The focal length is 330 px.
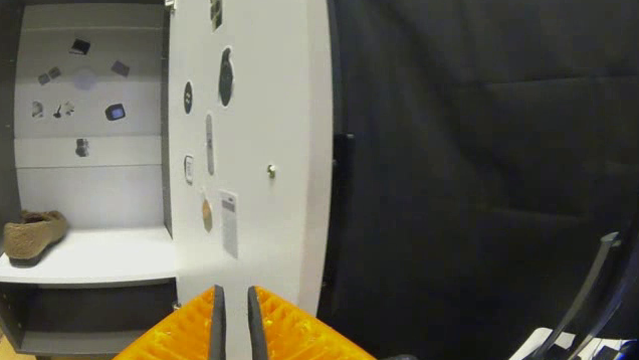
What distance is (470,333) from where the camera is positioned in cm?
86.1

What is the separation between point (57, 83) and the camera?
500mm

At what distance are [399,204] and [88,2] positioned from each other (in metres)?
1.055

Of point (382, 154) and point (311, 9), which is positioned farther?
point (382, 154)

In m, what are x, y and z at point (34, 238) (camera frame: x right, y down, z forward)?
(-0.417, 0.118, 0.354)

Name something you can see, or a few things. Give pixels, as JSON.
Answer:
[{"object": "dark stand", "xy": [611, 271]}, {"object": "small knob", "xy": [270, 171]}]

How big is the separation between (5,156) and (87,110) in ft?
0.712

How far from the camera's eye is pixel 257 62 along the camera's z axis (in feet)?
0.568

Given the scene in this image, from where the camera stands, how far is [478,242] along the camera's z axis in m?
0.863

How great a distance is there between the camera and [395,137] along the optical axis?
100.6cm

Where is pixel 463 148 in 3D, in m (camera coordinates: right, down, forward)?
(0.414, -0.090, 0.868)

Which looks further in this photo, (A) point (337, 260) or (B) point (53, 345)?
(A) point (337, 260)

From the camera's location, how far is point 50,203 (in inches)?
20.84

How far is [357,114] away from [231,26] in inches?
35.46

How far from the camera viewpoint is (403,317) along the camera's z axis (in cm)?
102.8

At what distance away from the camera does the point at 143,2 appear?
549mm

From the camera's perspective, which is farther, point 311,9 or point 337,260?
point 337,260

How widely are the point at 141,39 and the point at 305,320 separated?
74.4cm
